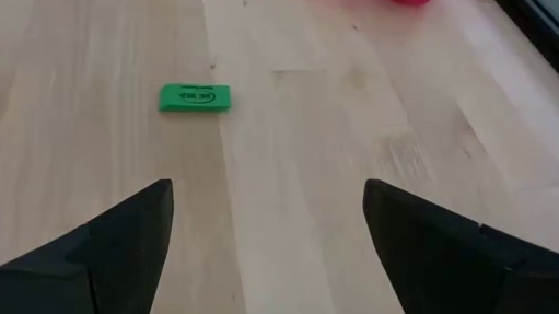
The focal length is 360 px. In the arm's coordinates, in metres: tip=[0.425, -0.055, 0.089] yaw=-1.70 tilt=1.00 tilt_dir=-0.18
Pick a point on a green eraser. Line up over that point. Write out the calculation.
Green eraser: at (196, 97)
Going straight down, the gripper lands at: (239, 274)
Error right in the picture ≈ -0.030 m
Error up in the picture ≈ 0.113 m
Picture right, in the arm's axes = (cos(yaw), sin(yaw)) = (cos(-1.70), sin(-1.70)) = (-0.129, -0.992)
Picture up, in the arm's axes = (-sin(yaw), cos(yaw)) = (0.992, -0.129)
Move = error right × picture right + error up × picture up = -0.030 × (-0.129, -0.992) + 0.113 × (0.992, -0.129) = (0.116, 0.015) m
Target = tip + move = (0.425, -0.055) + (0.116, 0.015) = (0.541, -0.040) m
Length of the move = √(0.116² + 0.015²) = 0.117 m
Lined up before the move (within 0.02 m)? 0.117 ≥ 0.02, so no
